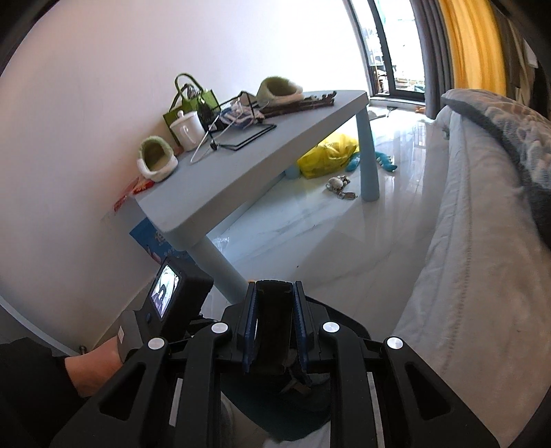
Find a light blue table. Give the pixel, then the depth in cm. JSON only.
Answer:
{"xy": [262, 154], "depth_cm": 37.2}

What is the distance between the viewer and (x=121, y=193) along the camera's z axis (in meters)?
0.60

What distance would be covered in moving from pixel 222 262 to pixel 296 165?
32.61 inches

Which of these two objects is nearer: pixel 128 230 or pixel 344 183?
pixel 128 230

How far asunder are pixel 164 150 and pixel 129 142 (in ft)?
0.72

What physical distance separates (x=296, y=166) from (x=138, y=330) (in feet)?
3.48

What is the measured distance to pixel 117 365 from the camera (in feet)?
0.37

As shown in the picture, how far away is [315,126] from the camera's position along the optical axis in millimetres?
412

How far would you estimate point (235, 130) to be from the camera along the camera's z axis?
52.6cm

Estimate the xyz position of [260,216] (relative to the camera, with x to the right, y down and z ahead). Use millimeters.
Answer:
(-69, -77, 991)

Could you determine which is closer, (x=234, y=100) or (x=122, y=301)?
(x=234, y=100)

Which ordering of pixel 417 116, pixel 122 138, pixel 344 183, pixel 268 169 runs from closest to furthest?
1. pixel 268 169
2. pixel 122 138
3. pixel 344 183
4. pixel 417 116

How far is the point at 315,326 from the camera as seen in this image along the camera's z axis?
82 millimetres

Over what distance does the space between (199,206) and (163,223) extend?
2.92 inches

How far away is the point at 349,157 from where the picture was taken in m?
1.02

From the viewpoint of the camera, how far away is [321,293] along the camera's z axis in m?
0.64

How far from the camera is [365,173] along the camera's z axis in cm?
76.5

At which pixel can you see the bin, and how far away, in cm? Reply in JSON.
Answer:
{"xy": [310, 410], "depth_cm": 38.7}

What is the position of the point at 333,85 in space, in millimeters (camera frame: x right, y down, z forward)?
(428, -1080, 1238)
